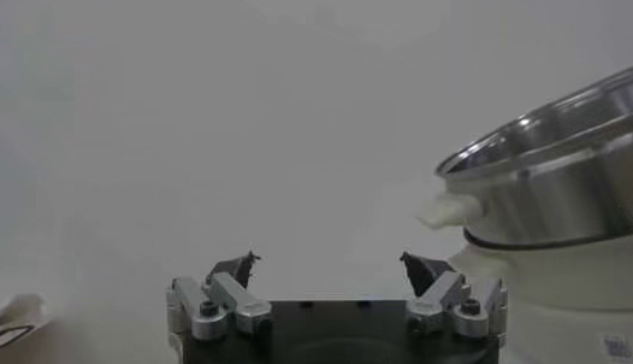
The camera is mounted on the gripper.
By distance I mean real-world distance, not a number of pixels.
direct distance the spot at pixel x=518, y=225–the spot at pixel x=426, y=6	15 inches
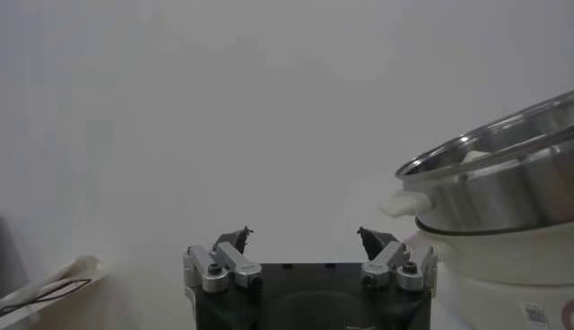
direct distance the spot at pixel x=415, y=196–the spot at pixel x=399, y=110	11 inches
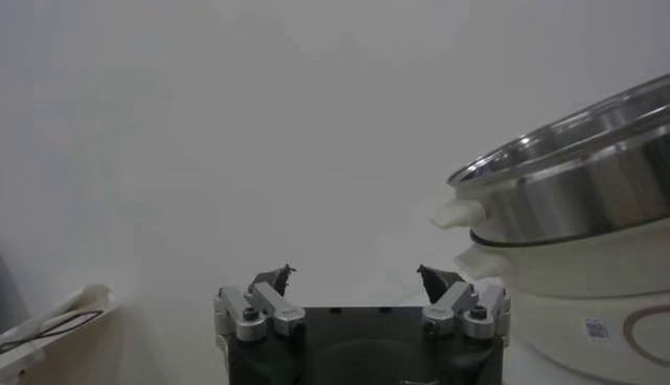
direct distance the spot at pixel x=75, y=174–the spot at pixel x=270, y=210	15 inches
